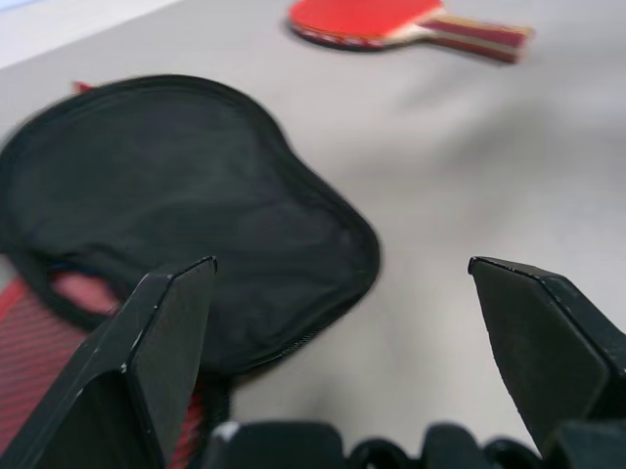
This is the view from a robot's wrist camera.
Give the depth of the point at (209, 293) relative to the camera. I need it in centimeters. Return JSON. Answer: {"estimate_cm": 10.7}
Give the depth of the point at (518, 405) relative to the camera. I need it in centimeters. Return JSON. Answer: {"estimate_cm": 8.2}
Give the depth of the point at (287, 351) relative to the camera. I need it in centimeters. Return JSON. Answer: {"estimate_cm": 15.7}
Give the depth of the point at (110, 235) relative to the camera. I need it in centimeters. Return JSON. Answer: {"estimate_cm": 19.8}
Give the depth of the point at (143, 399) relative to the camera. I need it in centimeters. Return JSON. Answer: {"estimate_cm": 6.2}
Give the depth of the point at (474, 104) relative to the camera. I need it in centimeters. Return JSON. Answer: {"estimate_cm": 27.2}
